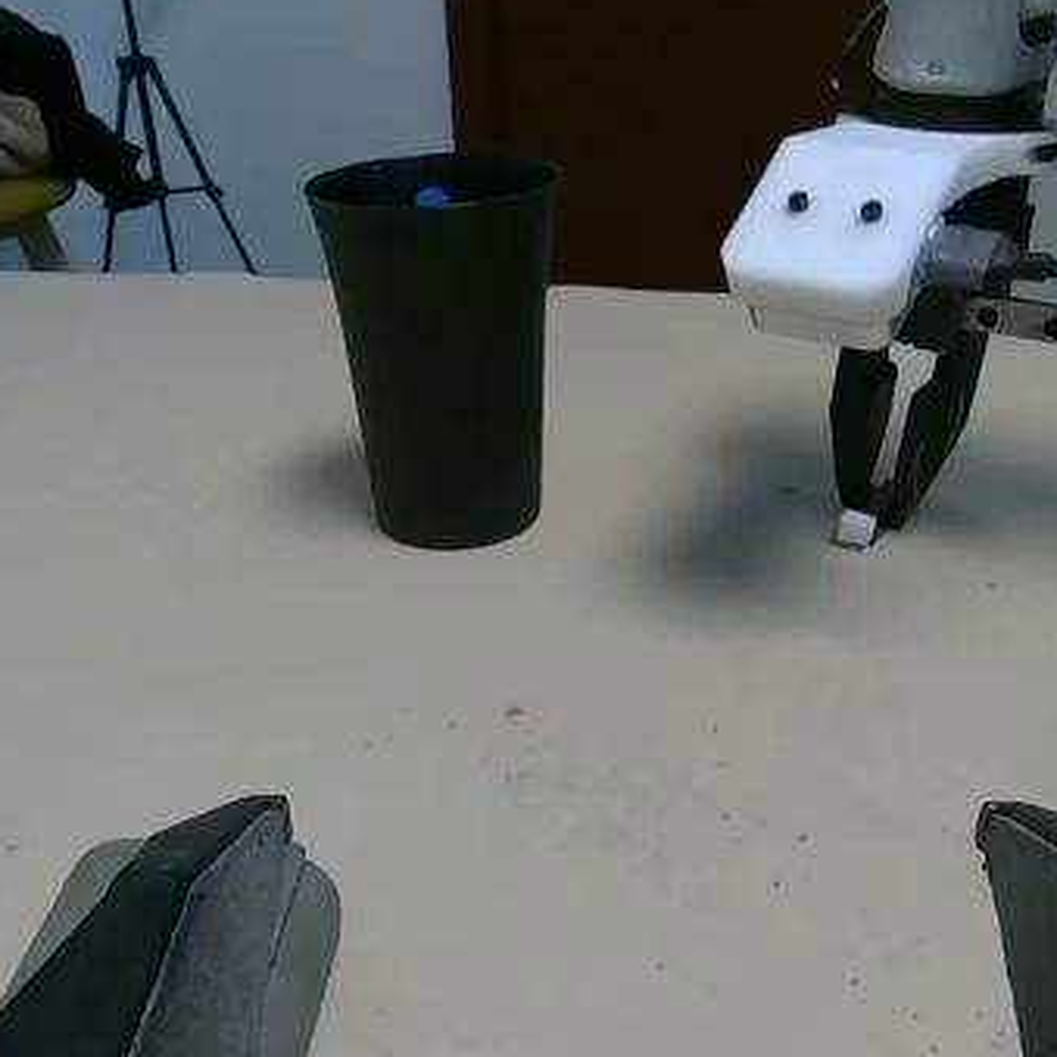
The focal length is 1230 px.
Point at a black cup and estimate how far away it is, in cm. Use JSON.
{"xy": [438, 241], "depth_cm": 34.5}
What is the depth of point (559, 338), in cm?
59.6
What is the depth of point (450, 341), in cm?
36.6
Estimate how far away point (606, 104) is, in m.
1.929
